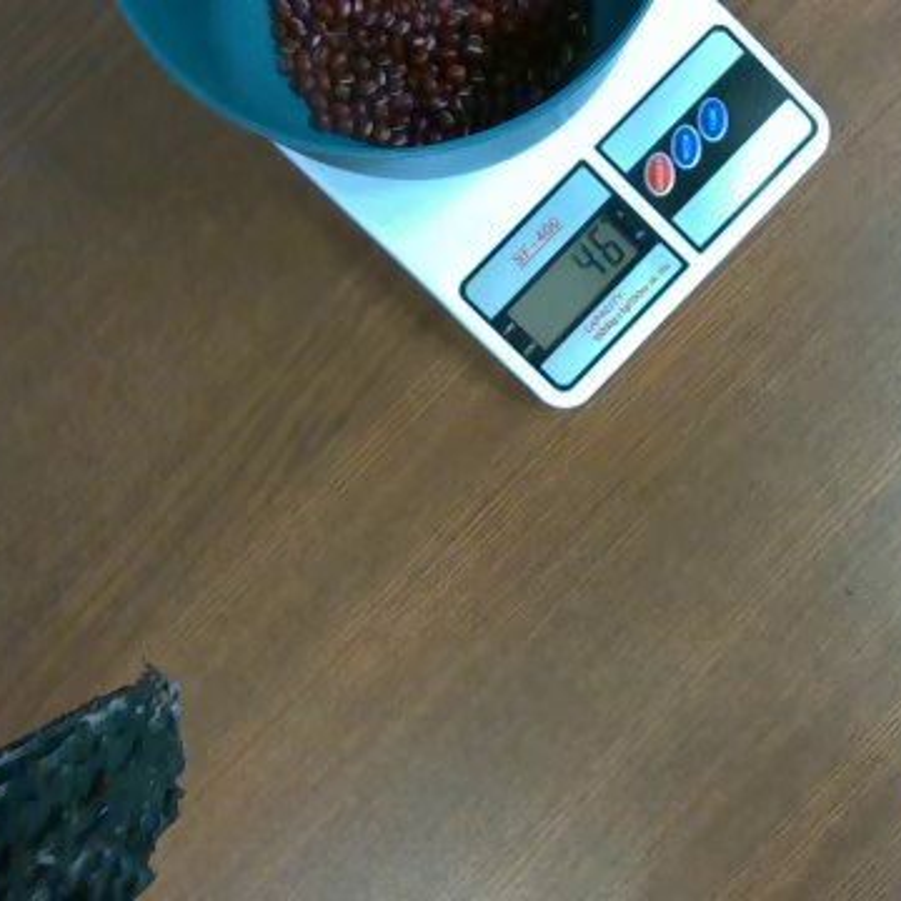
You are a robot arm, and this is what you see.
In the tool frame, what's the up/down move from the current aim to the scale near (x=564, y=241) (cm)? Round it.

1 centimetre up

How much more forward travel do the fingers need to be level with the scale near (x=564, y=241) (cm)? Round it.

23 centimetres

